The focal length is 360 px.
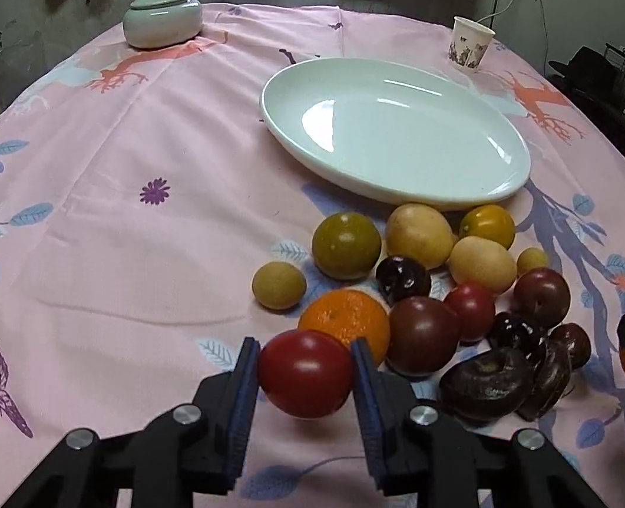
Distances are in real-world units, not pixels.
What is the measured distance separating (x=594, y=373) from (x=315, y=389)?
8.32 inches

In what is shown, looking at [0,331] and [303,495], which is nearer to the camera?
[303,495]

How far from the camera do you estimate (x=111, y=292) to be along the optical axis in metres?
0.19

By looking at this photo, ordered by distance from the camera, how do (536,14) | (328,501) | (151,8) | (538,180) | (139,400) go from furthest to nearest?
(536,14), (151,8), (538,180), (139,400), (328,501)

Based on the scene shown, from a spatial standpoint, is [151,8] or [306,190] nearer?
[306,190]

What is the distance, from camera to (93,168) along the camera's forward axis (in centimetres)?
26.5

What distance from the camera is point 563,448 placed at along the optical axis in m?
0.13

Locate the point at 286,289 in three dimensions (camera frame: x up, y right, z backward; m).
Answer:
(-0.018, -0.014, -0.189)

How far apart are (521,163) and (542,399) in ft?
0.73

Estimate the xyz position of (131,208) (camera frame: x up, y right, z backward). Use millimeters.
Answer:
(33, -132, -240)

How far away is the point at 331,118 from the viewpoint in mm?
332

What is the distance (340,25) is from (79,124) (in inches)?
19.27

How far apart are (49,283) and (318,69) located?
0.33m

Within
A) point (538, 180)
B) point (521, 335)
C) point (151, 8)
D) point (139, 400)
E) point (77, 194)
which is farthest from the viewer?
point (151, 8)

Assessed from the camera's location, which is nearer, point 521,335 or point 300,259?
point 521,335

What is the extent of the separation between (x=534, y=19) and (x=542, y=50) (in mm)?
140

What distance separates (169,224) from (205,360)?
0.10 metres

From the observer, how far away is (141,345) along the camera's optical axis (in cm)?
17.4

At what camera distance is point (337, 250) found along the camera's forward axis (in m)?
0.20

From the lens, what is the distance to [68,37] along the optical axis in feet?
3.16

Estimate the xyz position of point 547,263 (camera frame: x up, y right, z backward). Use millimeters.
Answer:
(-7, 168, -220)

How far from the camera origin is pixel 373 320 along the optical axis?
0.528ft

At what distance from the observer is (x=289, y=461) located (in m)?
0.14
